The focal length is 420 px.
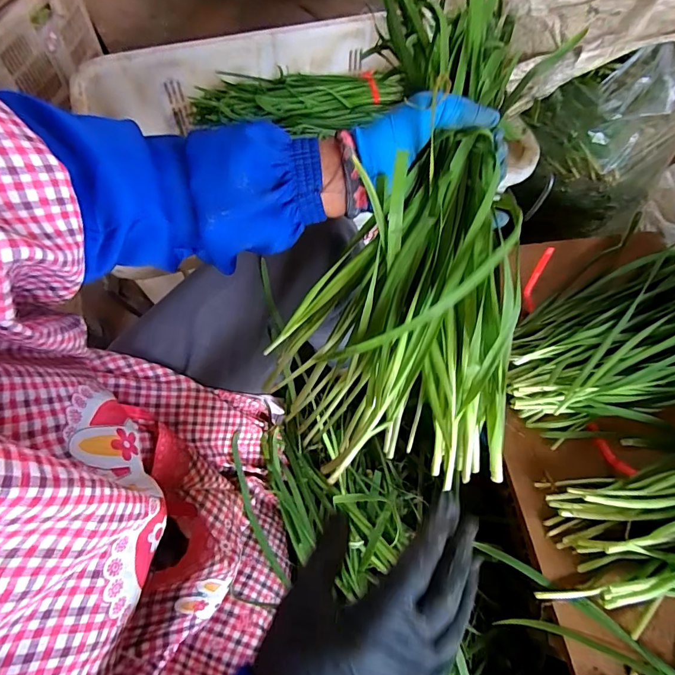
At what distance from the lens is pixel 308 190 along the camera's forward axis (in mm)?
304

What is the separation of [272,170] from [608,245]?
571mm

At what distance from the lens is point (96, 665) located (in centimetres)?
24.1

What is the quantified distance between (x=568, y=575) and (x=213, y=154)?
52.0cm

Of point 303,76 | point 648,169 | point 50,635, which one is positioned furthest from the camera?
point 303,76

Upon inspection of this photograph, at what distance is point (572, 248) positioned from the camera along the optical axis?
2.083ft

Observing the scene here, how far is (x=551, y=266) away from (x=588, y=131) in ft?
0.70

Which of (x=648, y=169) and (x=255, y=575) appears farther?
(x=648, y=169)

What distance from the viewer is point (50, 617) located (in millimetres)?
214

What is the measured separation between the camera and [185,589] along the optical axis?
13.73 inches

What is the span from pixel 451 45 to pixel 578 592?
1.746 feet

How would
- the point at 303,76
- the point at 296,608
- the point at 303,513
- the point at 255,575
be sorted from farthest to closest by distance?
1. the point at 303,76
2. the point at 303,513
3. the point at 255,575
4. the point at 296,608

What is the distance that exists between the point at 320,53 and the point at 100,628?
3.048 feet

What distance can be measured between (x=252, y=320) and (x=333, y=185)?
7.05 inches

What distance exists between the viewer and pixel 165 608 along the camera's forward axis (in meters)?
0.34

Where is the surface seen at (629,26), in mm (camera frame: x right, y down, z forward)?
(401, -427, 563)

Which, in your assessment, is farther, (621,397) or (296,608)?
(621,397)

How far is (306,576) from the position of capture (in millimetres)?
262

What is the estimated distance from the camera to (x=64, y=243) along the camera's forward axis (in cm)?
23.5

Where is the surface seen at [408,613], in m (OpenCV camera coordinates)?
(0.039, 0.150, 0.233)

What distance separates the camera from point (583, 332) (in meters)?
0.52

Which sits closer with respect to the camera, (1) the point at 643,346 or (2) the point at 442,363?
(2) the point at 442,363

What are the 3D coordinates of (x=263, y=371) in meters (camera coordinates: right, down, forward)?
(-0.082, 0.037, 0.465)
